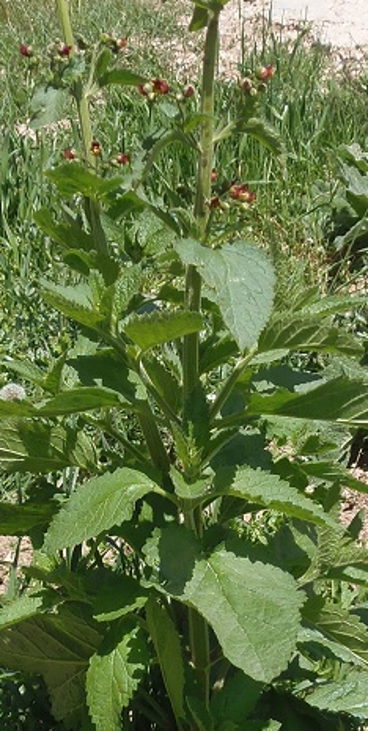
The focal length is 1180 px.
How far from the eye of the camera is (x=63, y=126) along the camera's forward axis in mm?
4451

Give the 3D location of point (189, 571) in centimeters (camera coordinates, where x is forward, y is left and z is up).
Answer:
(134, -1, -24)

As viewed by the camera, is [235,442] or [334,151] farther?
[334,151]

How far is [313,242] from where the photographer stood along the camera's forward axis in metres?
3.43

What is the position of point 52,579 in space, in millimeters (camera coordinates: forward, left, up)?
(1566, 176, -286)

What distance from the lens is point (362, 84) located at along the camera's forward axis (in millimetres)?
4279

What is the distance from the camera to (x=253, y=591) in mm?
1327

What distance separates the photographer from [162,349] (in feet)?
5.31

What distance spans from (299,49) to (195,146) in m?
3.38

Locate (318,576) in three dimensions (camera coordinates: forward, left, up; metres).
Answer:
(1.55, -0.18, -0.28)

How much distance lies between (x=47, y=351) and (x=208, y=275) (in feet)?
6.43

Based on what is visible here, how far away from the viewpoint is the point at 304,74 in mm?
4310

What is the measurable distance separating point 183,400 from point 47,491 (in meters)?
0.36

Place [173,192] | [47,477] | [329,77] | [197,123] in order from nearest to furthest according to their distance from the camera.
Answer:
[197,123] → [47,477] → [173,192] → [329,77]

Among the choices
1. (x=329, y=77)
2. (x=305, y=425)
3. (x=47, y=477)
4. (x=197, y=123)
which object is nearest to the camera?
(x=197, y=123)

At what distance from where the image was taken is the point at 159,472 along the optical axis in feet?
4.91

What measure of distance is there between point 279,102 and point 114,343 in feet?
8.59

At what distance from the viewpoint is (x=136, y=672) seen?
149 cm

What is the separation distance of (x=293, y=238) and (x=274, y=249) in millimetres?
103

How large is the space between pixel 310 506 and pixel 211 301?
0.27 meters

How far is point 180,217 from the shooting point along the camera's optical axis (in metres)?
1.41

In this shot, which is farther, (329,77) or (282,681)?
(329,77)

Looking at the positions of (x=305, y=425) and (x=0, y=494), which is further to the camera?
(x=0, y=494)
